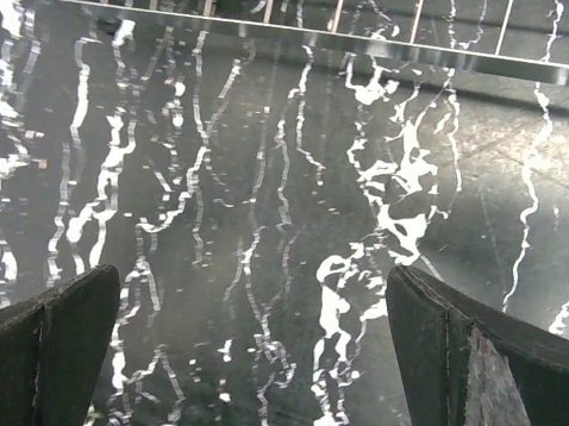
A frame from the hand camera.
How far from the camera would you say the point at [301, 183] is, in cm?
Roughly 29.4 centimeters.
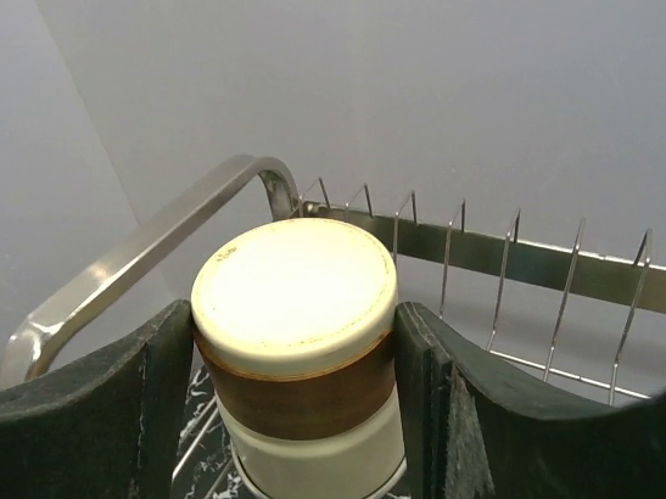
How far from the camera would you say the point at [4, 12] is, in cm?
Roughly 49.1 centimeters.
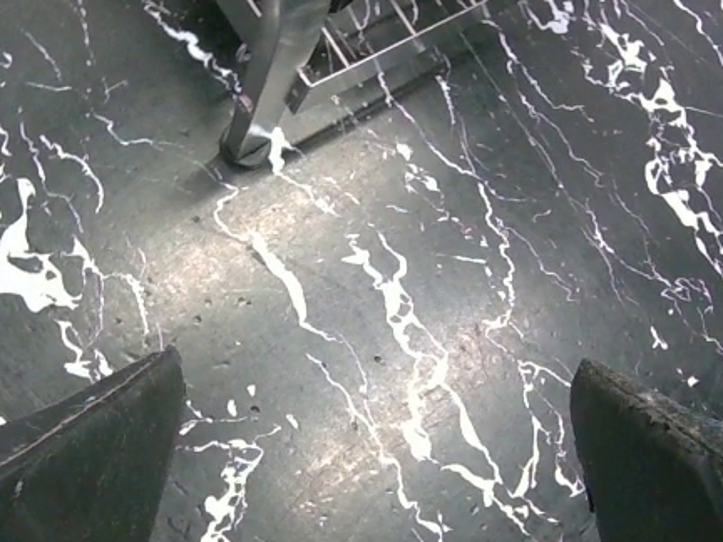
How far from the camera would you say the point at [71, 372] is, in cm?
Roughly 27.9 centimeters.
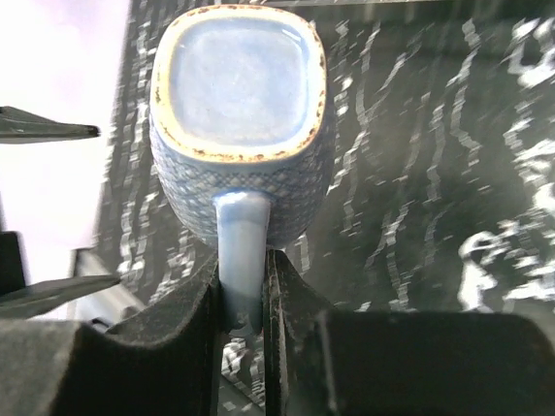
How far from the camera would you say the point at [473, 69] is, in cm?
Roughly 25.2 centimeters.
